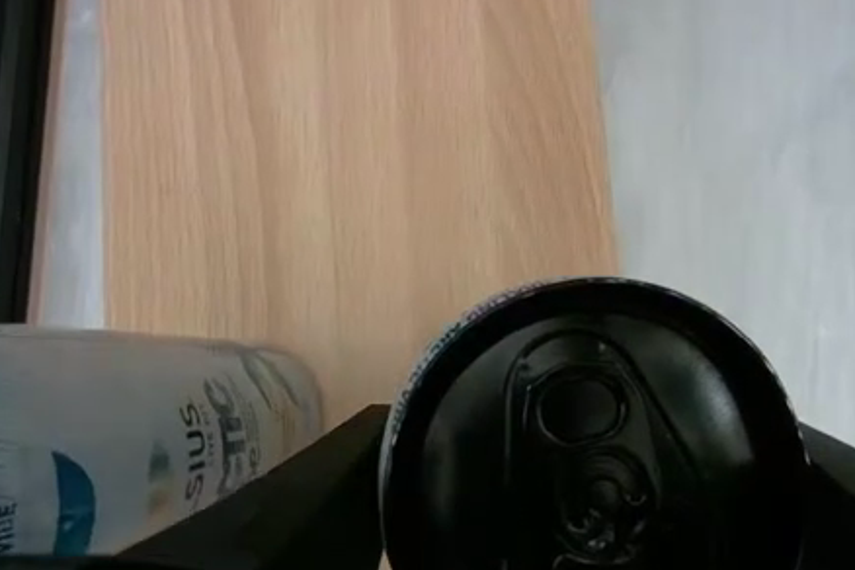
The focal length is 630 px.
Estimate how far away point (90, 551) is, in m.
0.094
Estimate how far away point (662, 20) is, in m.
0.297
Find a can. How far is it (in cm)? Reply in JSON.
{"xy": [592, 473], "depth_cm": 7.9}
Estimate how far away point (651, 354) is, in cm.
8.1
